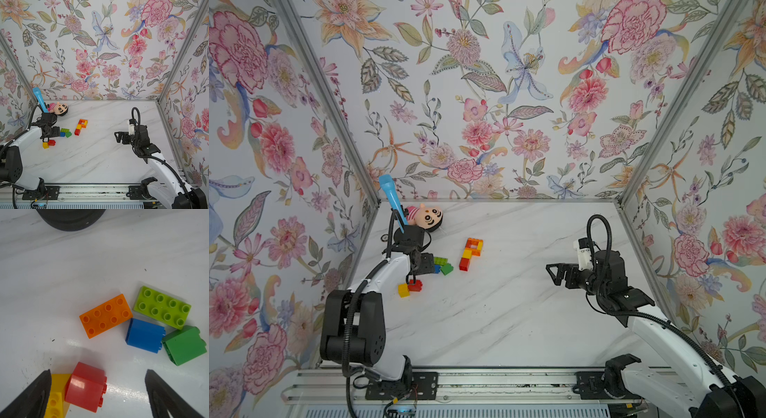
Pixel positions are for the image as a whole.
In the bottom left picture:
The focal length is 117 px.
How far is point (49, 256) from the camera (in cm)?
16.4
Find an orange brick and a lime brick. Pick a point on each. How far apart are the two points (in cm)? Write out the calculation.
Orange brick: at (106, 315), depth ≈ 14.9 cm
Lime brick: at (161, 307), depth ≈ 14.4 cm
Gap across the image ≈ 6.9 cm
Depth gap = 14.9 - 14.4 = 0.5 cm
Total distance = sqrt(gap across the image^2 + depth gap^2) = sqrt(6.9^2 + 0.5^2) = 6.9 cm
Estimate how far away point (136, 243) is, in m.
0.155
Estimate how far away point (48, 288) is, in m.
0.165
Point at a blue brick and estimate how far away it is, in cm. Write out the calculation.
Location: (144, 335)
Edges: (127, 330), (161, 340)
Size in the image = sqrt((161 - 127)^2 + (340 - 330)^2) = 35 px
Physical size ≈ 4.1 cm
Depth = focal length * physical size / size in the image = 117 * 4.1 / 35 = 13.7 cm
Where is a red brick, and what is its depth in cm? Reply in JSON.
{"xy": [86, 387], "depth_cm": 13.3}
